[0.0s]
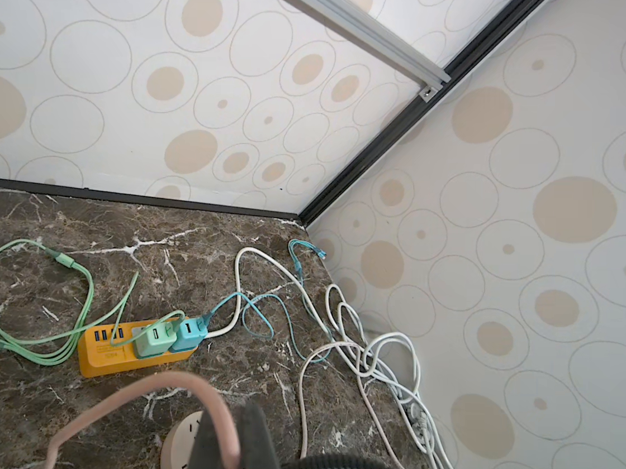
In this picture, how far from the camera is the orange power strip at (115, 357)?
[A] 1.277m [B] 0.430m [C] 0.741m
[B]
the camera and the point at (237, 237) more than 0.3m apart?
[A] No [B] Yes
[B]
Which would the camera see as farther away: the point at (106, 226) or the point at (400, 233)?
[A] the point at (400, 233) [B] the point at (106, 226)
[A]
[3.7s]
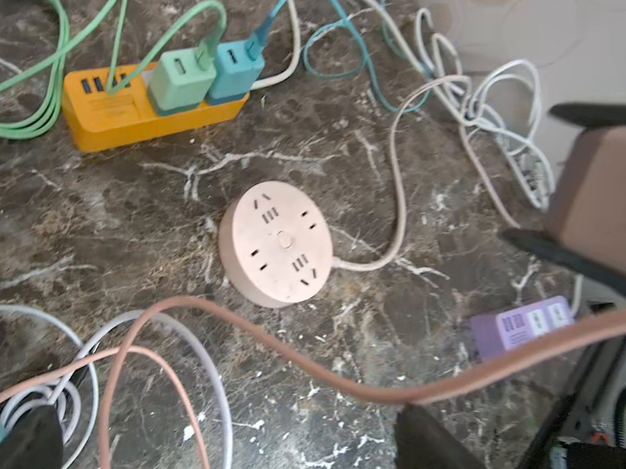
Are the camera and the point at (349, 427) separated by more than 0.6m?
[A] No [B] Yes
[A]
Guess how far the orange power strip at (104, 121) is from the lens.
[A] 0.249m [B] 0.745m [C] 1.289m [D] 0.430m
[A]
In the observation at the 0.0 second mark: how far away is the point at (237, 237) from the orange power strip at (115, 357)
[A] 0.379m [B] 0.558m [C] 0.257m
[A]
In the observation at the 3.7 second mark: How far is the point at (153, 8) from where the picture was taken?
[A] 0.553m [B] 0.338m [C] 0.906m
[B]
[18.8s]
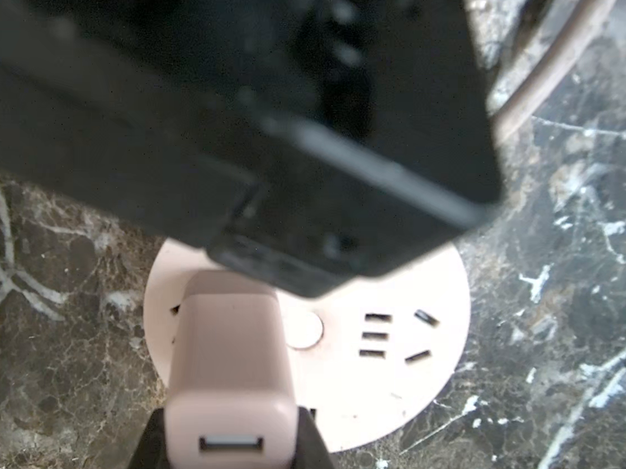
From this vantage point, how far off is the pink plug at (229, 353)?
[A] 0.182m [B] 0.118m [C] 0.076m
[C]
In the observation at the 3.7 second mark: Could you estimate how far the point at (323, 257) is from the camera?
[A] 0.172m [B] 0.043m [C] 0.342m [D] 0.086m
[C]
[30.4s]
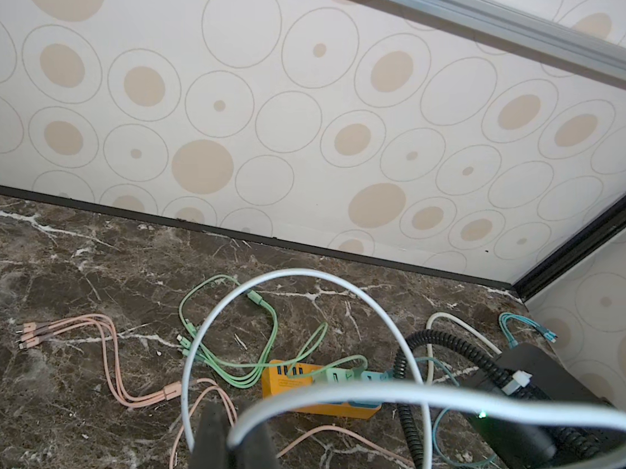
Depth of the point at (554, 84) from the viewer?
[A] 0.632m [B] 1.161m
[A]
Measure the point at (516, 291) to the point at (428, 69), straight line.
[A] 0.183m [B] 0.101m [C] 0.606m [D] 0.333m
[C]
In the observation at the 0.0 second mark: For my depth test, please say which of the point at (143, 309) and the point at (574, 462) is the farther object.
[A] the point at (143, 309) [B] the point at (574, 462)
[B]
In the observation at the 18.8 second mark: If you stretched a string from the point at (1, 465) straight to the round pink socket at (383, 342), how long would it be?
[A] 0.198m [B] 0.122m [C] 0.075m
[A]
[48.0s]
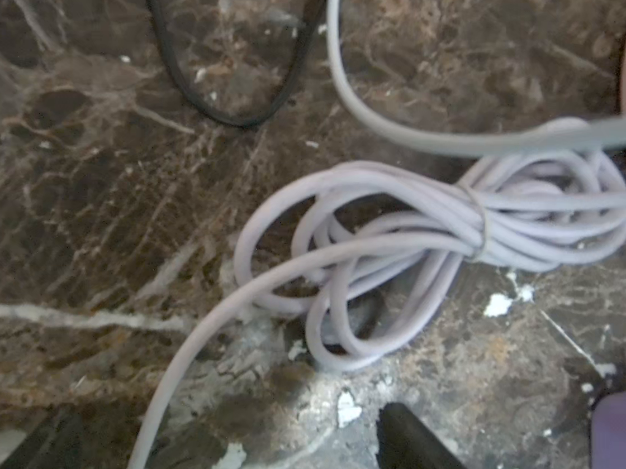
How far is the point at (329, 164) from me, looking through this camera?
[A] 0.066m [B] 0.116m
[B]
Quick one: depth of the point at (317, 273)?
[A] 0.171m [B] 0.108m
[B]
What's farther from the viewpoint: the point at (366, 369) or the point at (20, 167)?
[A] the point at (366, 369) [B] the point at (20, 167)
[A]
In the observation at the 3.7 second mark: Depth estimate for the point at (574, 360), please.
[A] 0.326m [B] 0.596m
[B]
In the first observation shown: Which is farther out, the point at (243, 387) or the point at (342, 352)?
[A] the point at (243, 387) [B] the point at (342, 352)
[B]
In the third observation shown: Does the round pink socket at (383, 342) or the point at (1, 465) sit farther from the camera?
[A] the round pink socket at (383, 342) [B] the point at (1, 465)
[B]
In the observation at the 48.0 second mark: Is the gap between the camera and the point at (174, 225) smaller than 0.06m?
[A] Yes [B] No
[B]
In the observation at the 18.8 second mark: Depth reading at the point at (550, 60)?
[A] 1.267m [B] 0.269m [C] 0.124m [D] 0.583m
[C]
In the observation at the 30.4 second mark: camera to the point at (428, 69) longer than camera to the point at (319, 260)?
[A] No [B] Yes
[A]
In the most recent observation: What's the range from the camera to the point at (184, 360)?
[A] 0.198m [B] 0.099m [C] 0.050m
[B]
